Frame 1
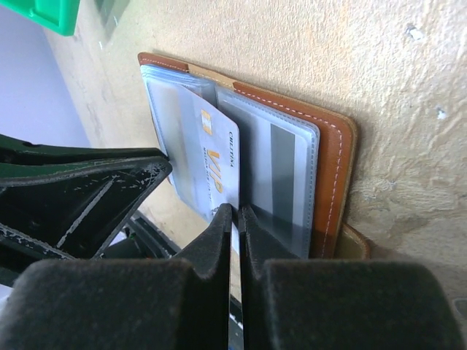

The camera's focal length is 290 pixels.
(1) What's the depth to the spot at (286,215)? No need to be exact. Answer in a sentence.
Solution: The spot at (286,215) sits about 12 cm away.
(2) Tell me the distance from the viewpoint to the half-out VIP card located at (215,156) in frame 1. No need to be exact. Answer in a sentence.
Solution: Its depth is about 14 cm.
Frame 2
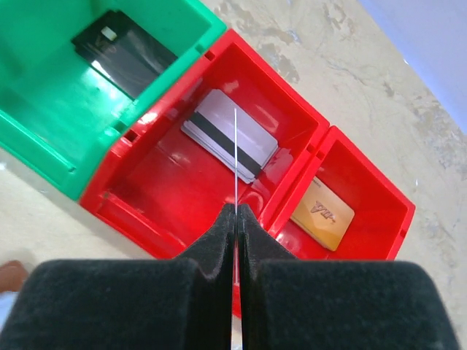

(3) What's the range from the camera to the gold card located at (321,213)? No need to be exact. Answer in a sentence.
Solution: I'd say 30 cm.
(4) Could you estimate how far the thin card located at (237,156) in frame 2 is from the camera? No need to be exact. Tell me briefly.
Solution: 29 cm, roughly.
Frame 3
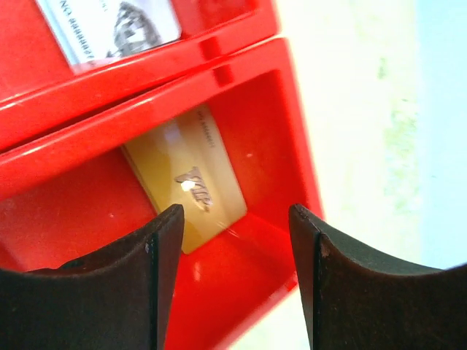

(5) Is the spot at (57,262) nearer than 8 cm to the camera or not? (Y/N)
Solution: N
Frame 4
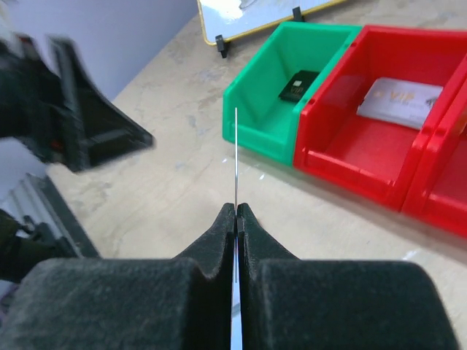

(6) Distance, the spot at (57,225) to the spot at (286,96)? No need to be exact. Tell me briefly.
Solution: About 45 cm, straight-line.
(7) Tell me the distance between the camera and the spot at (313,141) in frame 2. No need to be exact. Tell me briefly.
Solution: 24 cm or so.
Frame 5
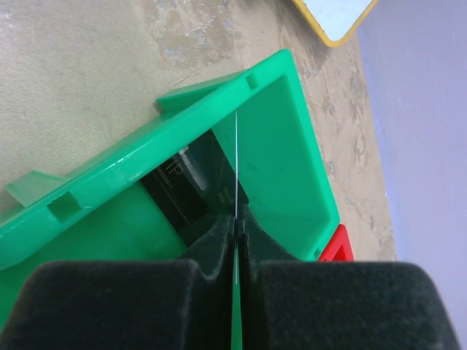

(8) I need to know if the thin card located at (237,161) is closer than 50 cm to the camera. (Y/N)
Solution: Y
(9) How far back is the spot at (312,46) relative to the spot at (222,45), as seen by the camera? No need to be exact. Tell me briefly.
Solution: 8 cm.
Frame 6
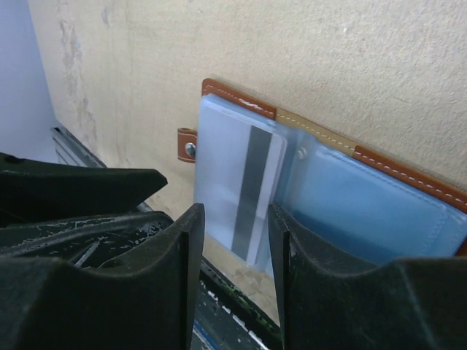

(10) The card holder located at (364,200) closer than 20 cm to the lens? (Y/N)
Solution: Y
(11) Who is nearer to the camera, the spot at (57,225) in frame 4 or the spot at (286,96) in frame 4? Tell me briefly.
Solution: Closer: the spot at (286,96) in frame 4
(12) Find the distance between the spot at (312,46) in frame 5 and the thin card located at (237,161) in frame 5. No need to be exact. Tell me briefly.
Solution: Looks like 18 cm.
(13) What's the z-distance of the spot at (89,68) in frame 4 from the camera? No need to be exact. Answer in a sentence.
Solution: It's roughly 64 cm from the lens.
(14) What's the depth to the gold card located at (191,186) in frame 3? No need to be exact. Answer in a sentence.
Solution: Its depth is about 18 cm.
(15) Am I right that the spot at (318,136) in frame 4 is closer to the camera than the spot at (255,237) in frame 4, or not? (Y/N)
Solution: N
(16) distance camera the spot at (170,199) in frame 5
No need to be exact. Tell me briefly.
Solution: Approximately 18 cm.
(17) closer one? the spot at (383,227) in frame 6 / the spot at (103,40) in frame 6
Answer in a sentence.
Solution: The closer one is the spot at (383,227) in frame 6.
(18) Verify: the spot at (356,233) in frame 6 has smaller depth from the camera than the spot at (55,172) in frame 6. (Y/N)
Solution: Y
